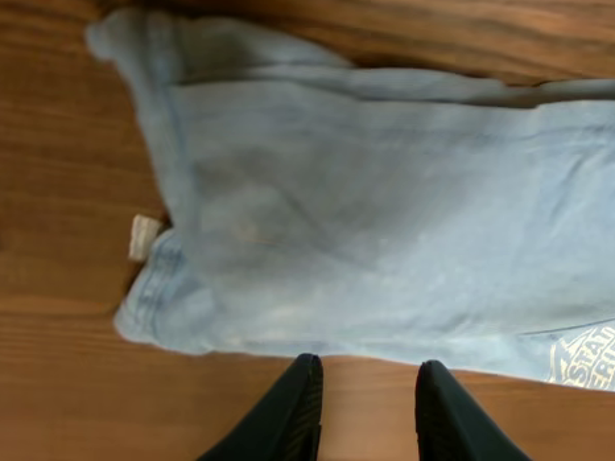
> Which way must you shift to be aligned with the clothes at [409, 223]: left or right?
right
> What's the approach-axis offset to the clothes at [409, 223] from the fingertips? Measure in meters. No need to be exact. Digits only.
0.10
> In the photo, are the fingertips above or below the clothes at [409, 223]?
below
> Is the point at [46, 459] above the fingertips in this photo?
no
